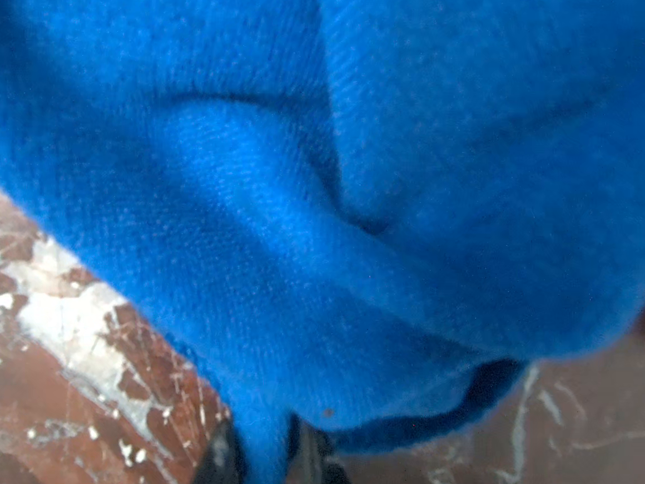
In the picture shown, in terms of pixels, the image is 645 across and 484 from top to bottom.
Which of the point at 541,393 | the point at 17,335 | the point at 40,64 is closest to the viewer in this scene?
the point at 40,64

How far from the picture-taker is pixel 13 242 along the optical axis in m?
0.073

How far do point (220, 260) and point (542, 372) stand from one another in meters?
0.091

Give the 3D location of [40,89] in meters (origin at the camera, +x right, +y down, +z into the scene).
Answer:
(-0.045, -0.023, 0.053)

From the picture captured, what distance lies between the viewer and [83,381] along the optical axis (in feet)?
0.278

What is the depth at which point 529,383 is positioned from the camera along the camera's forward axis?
4.33 inches

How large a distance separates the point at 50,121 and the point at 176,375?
0.061 meters

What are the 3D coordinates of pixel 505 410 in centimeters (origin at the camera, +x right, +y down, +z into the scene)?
(4.7, 4.2, 11.1)

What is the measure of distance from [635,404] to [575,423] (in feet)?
0.054

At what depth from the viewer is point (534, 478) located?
0.120 meters

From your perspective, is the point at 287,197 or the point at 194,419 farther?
the point at 194,419

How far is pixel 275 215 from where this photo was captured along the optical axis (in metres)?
0.066

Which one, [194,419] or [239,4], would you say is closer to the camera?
[239,4]

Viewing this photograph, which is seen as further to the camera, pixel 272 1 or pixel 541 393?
pixel 541 393

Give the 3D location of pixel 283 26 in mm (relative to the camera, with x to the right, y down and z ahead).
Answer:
(-7, -33, 61)

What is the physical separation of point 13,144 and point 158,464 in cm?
8.2

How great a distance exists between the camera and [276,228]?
67 mm

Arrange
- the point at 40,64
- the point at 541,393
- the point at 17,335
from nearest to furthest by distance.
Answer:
the point at 40,64 < the point at 17,335 < the point at 541,393

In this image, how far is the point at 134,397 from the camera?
89 millimetres

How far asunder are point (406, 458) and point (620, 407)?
0.195 feet

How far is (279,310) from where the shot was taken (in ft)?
0.220

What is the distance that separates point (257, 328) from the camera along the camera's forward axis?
65 millimetres

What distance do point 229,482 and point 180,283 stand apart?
4.1cm
